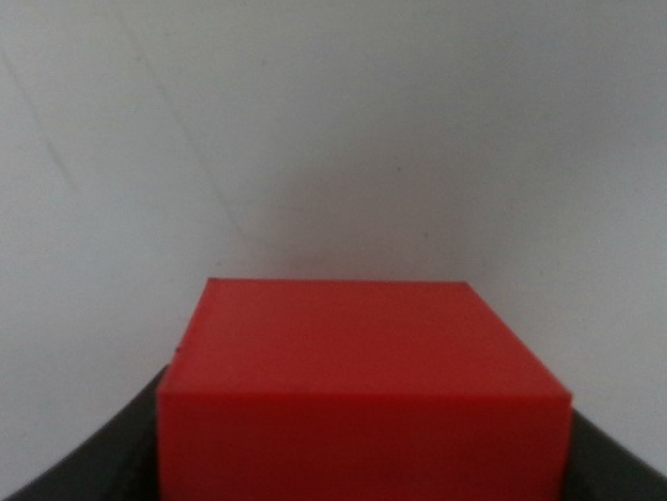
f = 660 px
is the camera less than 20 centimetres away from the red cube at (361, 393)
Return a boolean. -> true
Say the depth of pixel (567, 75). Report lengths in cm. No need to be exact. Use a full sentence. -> Pixel (567, 75) sits 14 centimetres from the camera.
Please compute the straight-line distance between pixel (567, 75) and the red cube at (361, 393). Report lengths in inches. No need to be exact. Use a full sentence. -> The distance of pixel (567, 75) from the red cube at (361, 393) is about 4 inches.
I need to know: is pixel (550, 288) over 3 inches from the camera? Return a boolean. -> true
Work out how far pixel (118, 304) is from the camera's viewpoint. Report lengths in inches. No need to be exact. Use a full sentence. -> Pixel (118, 304) lies at roughly 6 inches from the camera.
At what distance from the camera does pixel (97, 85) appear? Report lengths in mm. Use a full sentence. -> The distance from the camera to pixel (97, 85) is 132 millimetres.
